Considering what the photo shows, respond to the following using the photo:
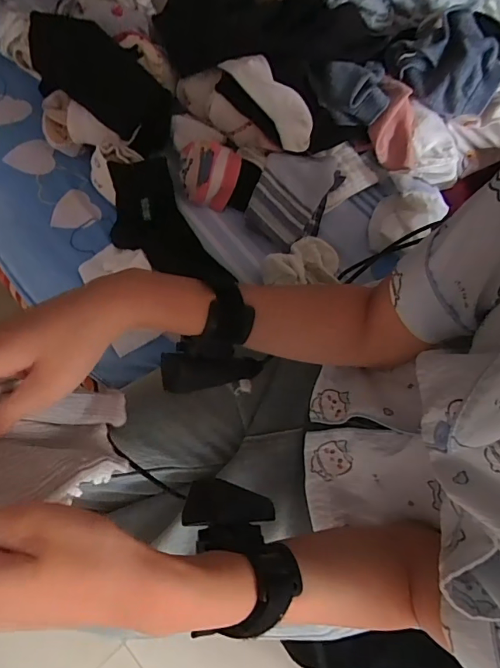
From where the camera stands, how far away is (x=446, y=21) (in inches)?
21.70

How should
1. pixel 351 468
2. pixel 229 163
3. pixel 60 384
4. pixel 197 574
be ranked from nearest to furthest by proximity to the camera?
pixel 197 574, pixel 60 384, pixel 351 468, pixel 229 163

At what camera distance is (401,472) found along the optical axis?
36.0cm

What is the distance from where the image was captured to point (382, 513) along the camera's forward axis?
39.7 cm

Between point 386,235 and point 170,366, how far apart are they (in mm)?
340

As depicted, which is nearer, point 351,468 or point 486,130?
point 351,468

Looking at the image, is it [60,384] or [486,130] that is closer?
[60,384]

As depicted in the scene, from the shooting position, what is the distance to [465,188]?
1.993 ft

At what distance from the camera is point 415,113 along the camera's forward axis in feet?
1.89

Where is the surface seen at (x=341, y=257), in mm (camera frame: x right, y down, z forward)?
(121, -101, 581)

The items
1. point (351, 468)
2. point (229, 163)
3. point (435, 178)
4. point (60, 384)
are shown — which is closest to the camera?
point (60, 384)

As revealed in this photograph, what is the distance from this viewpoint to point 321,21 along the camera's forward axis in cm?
54.9

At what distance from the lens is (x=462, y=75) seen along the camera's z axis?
1.748 ft

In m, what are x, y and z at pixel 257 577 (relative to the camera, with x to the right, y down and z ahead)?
(0.004, 0.144, 0.261)

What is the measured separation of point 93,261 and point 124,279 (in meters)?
0.26

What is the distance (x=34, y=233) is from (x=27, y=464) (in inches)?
13.94

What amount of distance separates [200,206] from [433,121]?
0.33 m

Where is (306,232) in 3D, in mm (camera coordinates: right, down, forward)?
(74, -131, 567)

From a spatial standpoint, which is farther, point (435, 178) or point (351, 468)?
point (435, 178)

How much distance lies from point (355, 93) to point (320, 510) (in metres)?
0.48

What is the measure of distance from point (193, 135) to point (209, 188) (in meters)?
0.09

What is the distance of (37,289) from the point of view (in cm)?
54.4

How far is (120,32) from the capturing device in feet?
1.71
